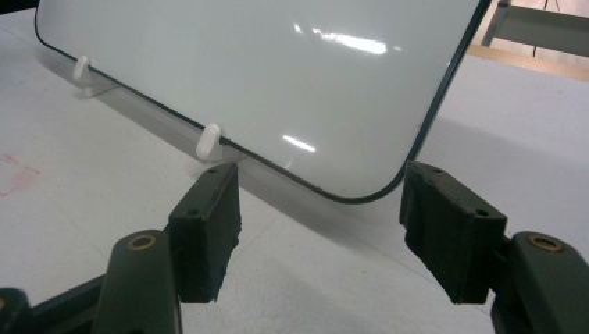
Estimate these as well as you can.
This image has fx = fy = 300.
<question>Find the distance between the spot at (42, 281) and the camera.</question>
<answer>6.0 in</answer>
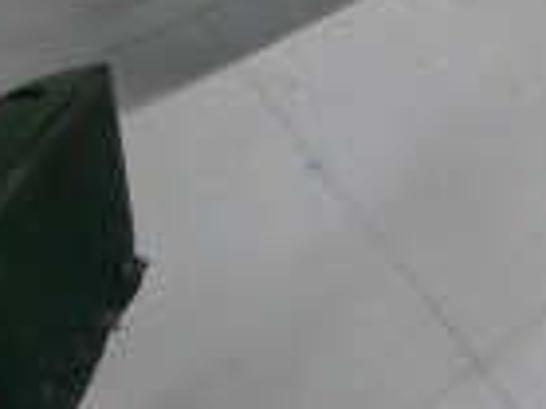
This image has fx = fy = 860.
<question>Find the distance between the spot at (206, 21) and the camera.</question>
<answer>7.2 in</answer>
